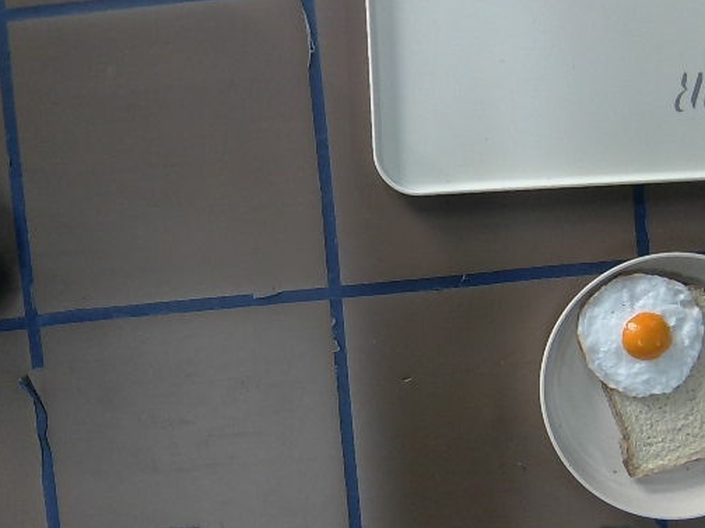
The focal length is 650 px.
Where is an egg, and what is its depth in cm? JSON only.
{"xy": [639, 330], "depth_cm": 46.7}
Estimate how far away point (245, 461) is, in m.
0.512
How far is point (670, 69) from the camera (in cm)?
49.2
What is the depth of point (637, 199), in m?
0.498
